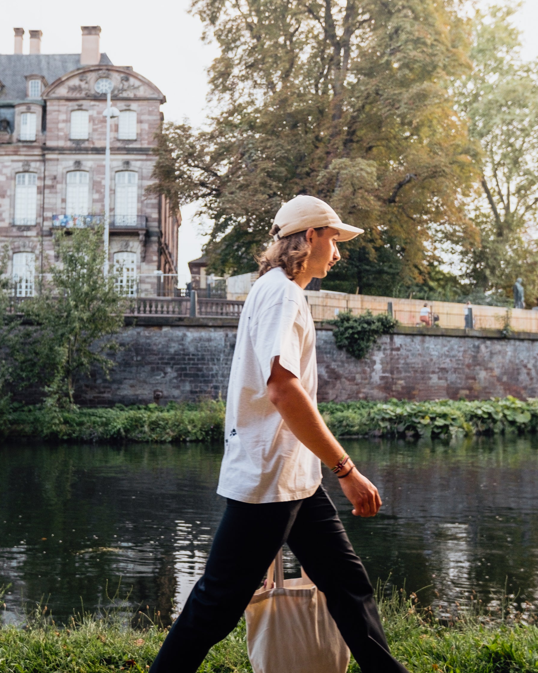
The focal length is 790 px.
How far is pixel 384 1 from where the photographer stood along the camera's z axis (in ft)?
92.9

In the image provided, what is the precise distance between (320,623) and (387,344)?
27.1 m

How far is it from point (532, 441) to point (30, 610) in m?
18.9

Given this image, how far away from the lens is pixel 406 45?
27.3 meters

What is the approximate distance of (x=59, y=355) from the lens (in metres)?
23.2

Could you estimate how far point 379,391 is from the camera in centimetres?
2907

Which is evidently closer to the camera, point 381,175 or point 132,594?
point 132,594

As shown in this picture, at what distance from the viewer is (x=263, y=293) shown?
8.62ft

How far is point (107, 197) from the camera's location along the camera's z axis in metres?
33.0

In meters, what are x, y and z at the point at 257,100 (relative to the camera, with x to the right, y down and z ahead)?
(-0.42, -9.26, 30.96)

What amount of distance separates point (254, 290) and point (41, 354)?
21.9 metres

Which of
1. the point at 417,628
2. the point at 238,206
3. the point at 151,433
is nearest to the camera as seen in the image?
the point at 417,628

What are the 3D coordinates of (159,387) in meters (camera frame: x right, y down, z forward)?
(-3.79, 1.76, 27.42)

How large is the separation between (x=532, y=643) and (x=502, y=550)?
4783 mm

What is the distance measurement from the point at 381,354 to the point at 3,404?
1352 centimetres

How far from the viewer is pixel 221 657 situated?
3.53 meters

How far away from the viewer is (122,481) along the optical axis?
1396cm

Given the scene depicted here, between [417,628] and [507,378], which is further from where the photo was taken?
[507,378]

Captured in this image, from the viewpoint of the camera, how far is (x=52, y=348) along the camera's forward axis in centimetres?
2351

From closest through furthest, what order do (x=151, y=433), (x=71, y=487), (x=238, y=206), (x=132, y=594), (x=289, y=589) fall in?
(x=289, y=589) < (x=132, y=594) < (x=71, y=487) < (x=151, y=433) < (x=238, y=206)

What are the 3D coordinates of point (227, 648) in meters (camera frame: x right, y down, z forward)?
(-0.20, 1.48, 3.72)

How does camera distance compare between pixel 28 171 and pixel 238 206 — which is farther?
pixel 28 171

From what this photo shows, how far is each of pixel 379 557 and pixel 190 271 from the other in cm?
4689
